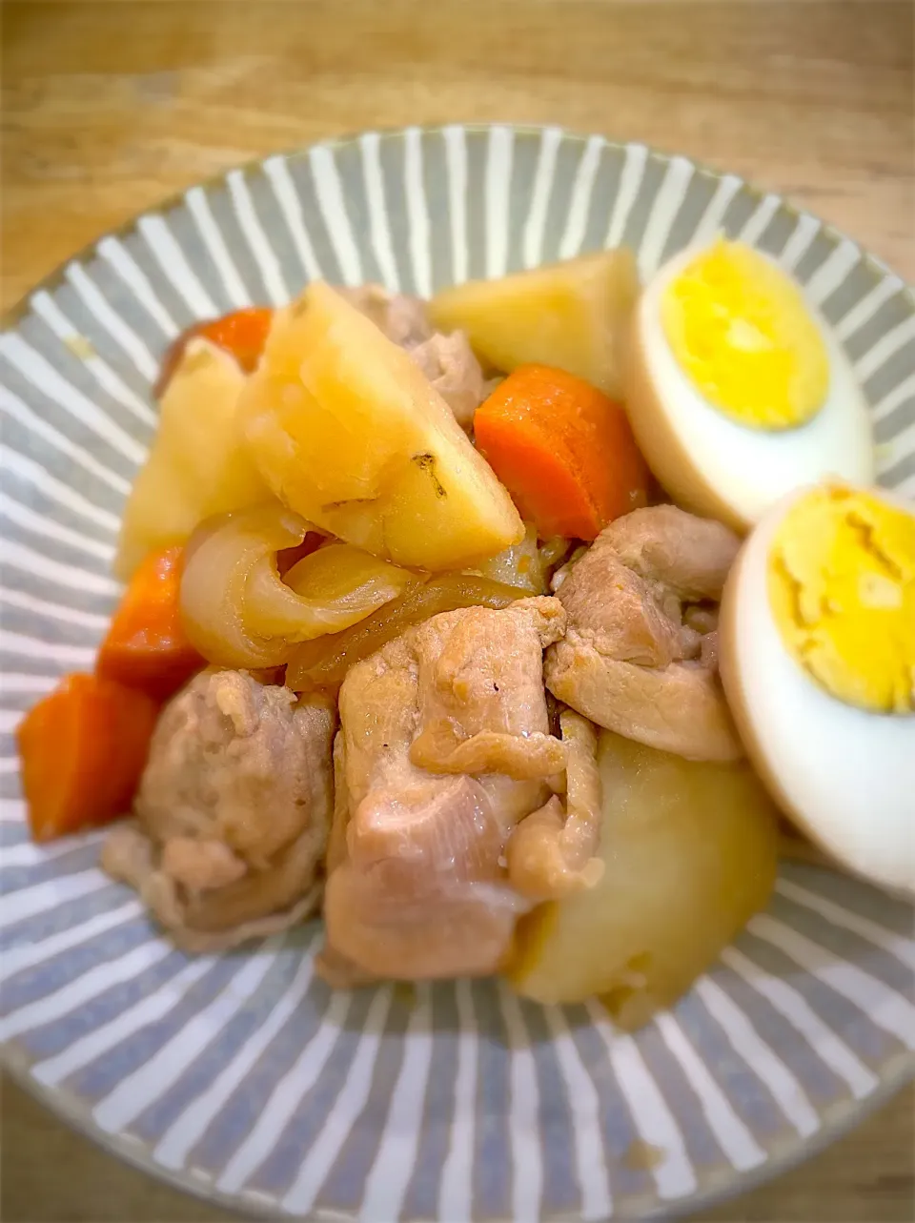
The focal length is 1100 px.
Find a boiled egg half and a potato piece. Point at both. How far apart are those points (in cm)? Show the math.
Boiled egg half: pixel (739, 385), depth: about 20.6 cm
Potato piece: pixel (653, 886), depth: about 18.5 cm
Offset in the image plane: about 9.1 cm
Depth offset = 20.6 - 18.5 = 2.1 cm
Straight-line distance = sqrt(offset in the image plane^2 + depth offset^2) = sqrt(9.1^2 + 2.1^2) = 9.3 cm
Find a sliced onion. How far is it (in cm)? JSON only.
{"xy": [389, 626], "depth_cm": 19.7}
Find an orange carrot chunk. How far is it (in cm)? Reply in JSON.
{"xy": [561, 452], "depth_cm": 20.1}
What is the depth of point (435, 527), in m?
0.189
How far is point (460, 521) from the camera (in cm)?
18.8
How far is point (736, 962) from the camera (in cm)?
19.8
